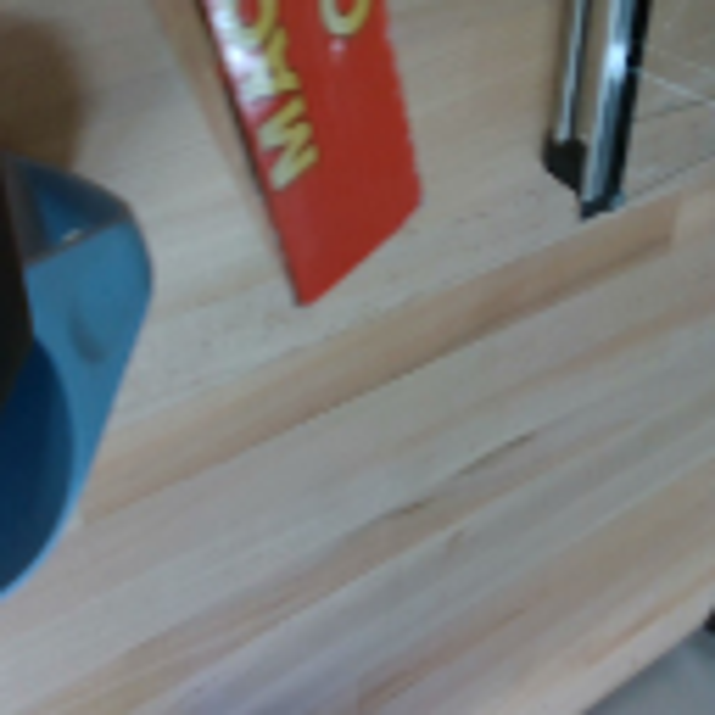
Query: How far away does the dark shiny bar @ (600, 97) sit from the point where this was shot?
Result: 34.8 cm.
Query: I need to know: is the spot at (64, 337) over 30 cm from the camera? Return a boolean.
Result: False
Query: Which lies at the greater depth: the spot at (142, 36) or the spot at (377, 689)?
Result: The spot at (377, 689).
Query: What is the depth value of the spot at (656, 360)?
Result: 52.6 cm.
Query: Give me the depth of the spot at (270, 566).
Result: 41.8 cm.
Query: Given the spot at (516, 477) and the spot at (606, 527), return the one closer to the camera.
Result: The spot at (516, 477).
